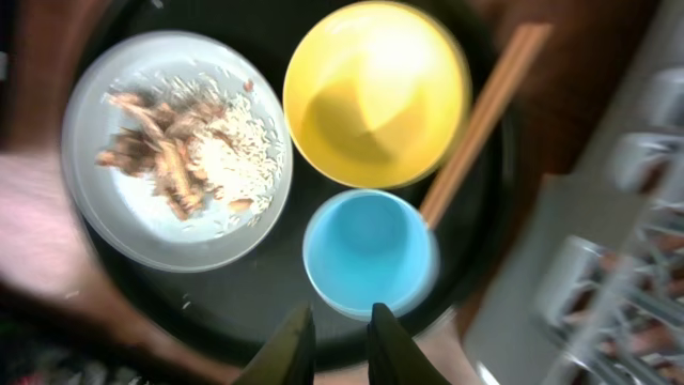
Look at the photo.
What's the planar correction from the current tool axis to the yellow bowl at 373,91?

26 mm right, 29 mm up

How far ahead of the fingertips, along the approach axis, is the food scraps at 183,155?

~190 mm

side-to-side offset of the food scraps at 183,155 from fingertips

125 mm left

Suppose you drive the end effector forward by 150 mm. Would you still come up short of the yellow bowl at 373,91? Write 1 for yes and 0 for no.

1

